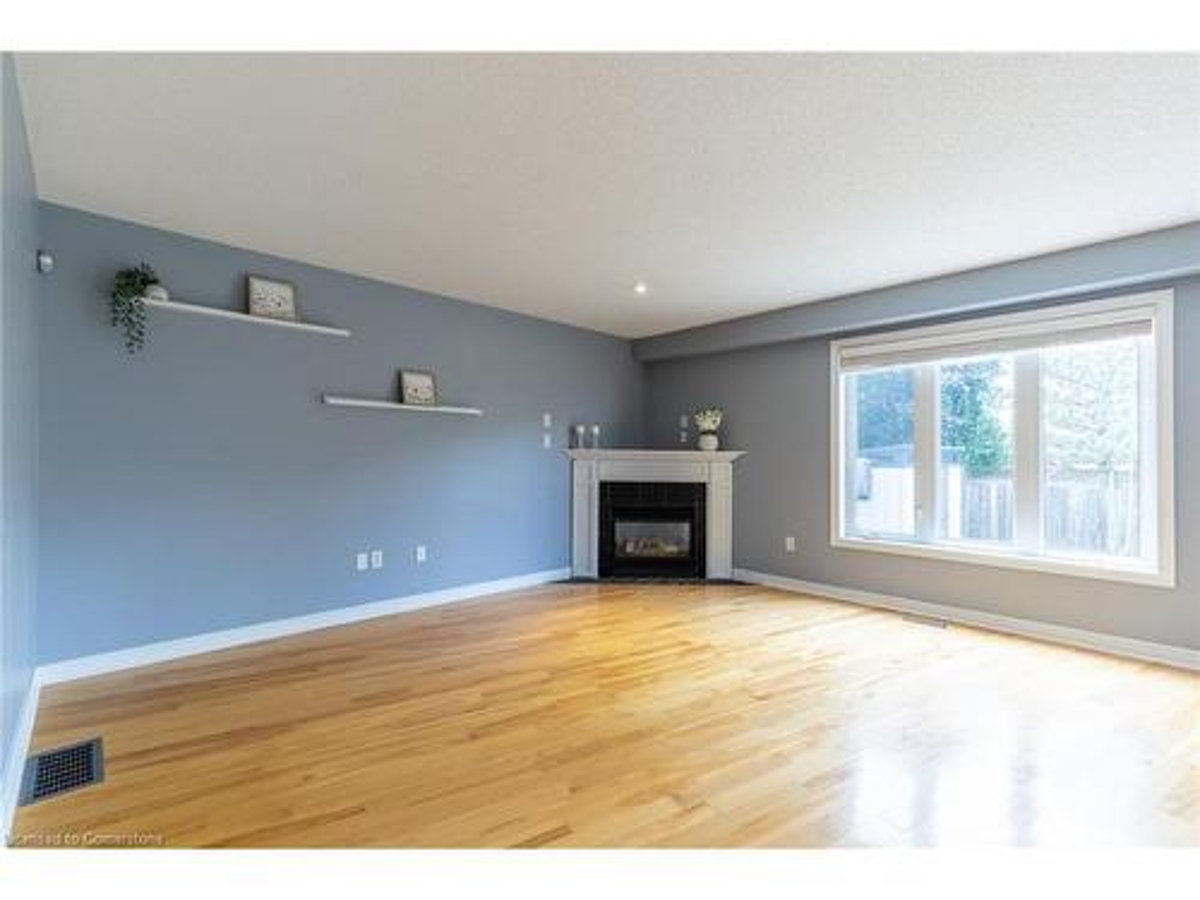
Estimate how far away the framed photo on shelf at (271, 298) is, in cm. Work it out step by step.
Edge pixels: (245, 298), (296, 298)
Physical size: about 31.7 cm
Size in the image = 296 - 245 = 51 px
Focal length: about 600 px
Distance = focal length * physical size / size in the image = 600 * 31.7 / 51 = 372.9 cm
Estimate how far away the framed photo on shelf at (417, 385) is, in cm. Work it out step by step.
Edge pixels: (398, 388), (436, 388)
Physical size: about 28.5 cm
Size in the image = 436 - 398 = 38 px
Distance = focal length * physical size / size in the image = 600 * 28.5 / 38 = 450.0 cm
